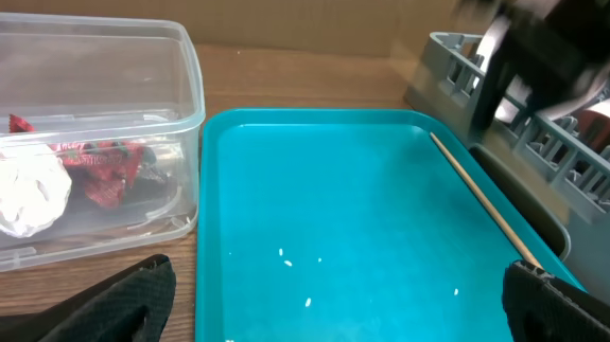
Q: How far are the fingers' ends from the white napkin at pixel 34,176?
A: 23.8 centimeters
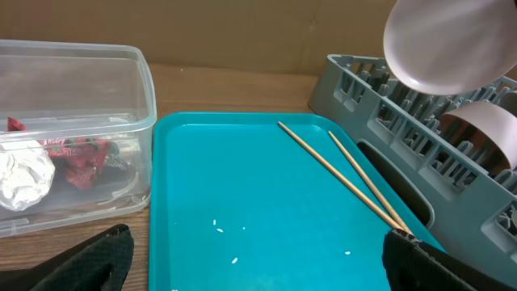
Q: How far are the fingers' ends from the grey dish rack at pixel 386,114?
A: 34.9 centimeters
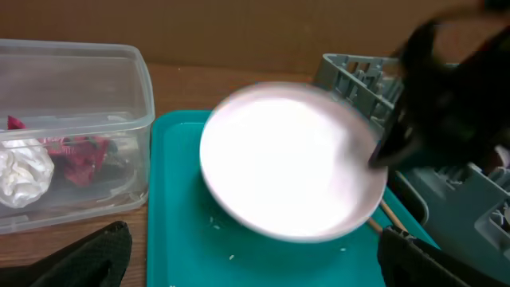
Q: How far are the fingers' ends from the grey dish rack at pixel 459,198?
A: 29.1 centimeters
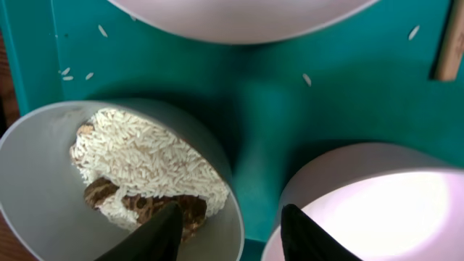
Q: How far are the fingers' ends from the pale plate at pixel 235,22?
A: 8.4 centimeters
